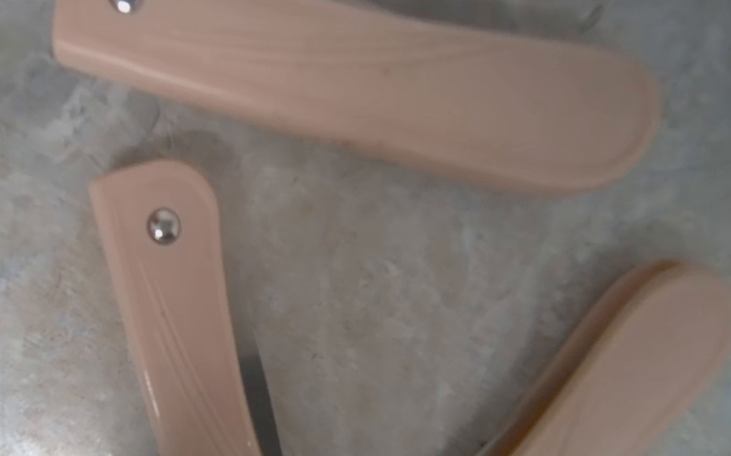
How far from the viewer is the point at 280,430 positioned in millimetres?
95

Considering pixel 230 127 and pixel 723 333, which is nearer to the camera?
pixel 230 127

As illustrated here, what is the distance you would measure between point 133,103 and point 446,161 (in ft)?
0.189

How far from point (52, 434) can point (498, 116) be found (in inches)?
4.14

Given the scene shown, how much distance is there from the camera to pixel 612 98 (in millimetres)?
104

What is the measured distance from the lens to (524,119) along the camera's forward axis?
9.8 cm

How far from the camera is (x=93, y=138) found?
80 millimetres

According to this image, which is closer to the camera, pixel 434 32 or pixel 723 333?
pixel 434 32

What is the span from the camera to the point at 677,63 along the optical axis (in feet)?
0.367

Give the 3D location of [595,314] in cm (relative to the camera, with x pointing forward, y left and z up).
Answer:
(11.2, -4.5, -1.8)

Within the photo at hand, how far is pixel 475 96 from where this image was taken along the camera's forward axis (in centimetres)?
9.5

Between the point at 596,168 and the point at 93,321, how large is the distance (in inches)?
3.88

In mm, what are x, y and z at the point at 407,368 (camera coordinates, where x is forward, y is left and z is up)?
(102, -8, -28)

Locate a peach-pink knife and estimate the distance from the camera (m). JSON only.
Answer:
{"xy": [193, 374], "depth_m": 0.080}

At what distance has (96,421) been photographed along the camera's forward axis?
8.4cm

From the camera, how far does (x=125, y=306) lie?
7.7 cm

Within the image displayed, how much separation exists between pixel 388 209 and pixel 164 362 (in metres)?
0.051
